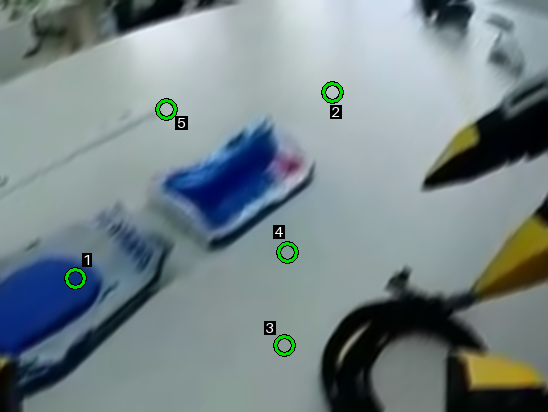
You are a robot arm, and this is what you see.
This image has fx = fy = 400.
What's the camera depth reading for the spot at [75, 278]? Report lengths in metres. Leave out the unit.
0.266
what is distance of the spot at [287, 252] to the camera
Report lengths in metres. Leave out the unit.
0.299
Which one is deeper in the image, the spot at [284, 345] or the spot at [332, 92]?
spot at [332, 92]
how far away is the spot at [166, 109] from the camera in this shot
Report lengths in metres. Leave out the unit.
0.526
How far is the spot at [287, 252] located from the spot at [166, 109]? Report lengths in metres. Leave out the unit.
0.326
